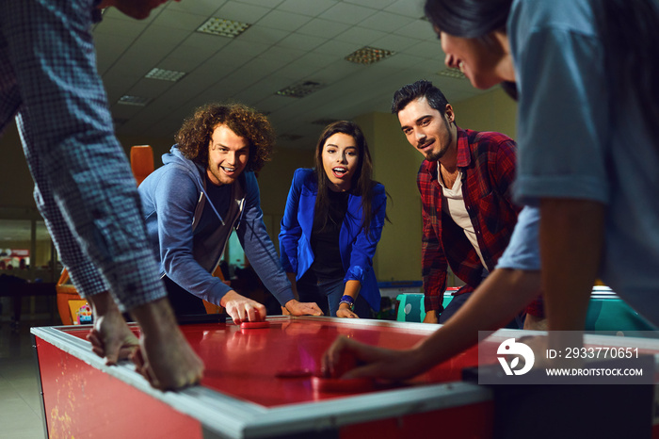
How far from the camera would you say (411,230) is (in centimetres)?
995

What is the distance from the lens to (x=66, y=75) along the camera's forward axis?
0.83m

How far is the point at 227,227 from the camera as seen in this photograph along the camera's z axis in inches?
93.0

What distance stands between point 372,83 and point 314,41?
175 cm

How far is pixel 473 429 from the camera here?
0.66 meters

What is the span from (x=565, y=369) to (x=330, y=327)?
113cm

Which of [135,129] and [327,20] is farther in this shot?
[135,129]

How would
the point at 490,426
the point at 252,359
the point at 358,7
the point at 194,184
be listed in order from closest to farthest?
the point at 490,426
the point at 252,359
the point at 194,184
the point at 358,7

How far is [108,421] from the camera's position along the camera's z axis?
1.04m

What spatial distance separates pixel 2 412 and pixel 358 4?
483cm

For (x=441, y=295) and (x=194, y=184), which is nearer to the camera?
(x=194, y=184)

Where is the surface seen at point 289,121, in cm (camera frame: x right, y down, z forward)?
(-75, -185, 1031)

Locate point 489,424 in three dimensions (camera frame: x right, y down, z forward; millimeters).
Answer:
(198, 254, 681)

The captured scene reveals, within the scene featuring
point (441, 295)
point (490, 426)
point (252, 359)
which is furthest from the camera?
point (441, 295)

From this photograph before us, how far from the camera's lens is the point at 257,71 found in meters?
7.75

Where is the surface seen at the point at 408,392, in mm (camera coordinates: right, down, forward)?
(92, 202, 641)

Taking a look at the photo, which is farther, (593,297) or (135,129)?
(135,129)

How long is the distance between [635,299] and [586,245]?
15cm

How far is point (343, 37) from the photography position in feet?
21.8

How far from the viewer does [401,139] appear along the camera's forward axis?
9883 millimetres

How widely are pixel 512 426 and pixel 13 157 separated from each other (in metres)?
11.6

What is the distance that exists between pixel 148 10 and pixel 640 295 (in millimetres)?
993

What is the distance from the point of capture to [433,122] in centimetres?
239
